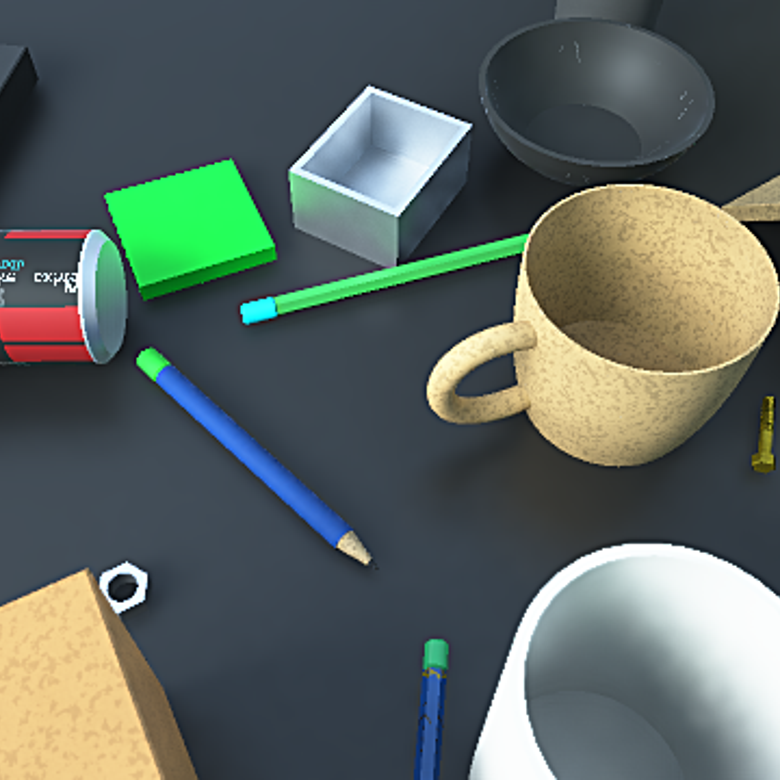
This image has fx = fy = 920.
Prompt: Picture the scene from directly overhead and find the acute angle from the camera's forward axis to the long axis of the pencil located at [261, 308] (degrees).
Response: 70

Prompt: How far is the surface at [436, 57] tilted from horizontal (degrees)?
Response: 0

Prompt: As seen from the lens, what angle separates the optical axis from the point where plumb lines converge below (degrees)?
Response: 35

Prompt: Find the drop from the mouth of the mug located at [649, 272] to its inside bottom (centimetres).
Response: 6.9

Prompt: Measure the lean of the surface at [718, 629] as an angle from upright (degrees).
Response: 0

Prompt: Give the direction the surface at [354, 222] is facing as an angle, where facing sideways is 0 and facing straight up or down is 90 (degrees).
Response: 0

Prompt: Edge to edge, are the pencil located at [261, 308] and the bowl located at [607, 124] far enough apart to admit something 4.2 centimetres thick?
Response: No

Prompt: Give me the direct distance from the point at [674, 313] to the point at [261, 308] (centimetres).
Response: 17.1

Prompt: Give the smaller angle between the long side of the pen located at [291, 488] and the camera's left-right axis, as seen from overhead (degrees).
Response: 44

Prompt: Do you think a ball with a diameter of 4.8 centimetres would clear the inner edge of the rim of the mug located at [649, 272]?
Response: Yes

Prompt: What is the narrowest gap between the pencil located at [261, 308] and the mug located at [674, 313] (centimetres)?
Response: 4.1

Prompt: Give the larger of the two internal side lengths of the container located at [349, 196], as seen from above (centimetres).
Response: 6.0

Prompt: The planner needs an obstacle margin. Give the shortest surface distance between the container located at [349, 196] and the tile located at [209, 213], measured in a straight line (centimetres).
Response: 1.4

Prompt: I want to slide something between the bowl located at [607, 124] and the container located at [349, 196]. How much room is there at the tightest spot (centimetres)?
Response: 1.0

